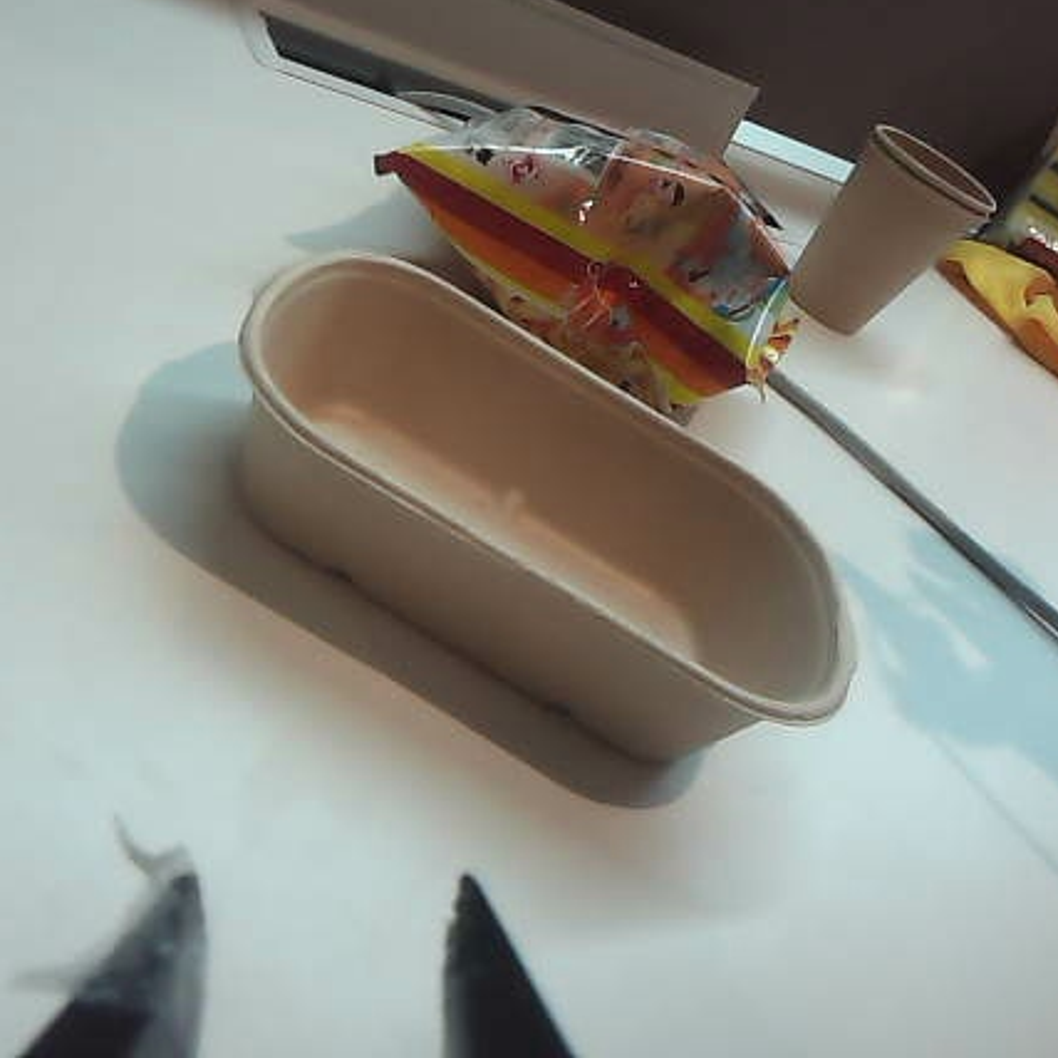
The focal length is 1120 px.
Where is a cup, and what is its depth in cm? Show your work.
Location: (910, 201)
Edge pixels: (830, 325), (943, 156)
Size in pixels = sqrt((943 - 830)^2 + (325 - 156)^2) = 203 px
Physical size ≈ 11.5 cm
Distance = focal length * physical size / size in pixels = 1120 * 11.5 / 203 = 63.4 cm
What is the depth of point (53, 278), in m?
0.348
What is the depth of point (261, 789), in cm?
25.0
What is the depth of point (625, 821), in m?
0.295
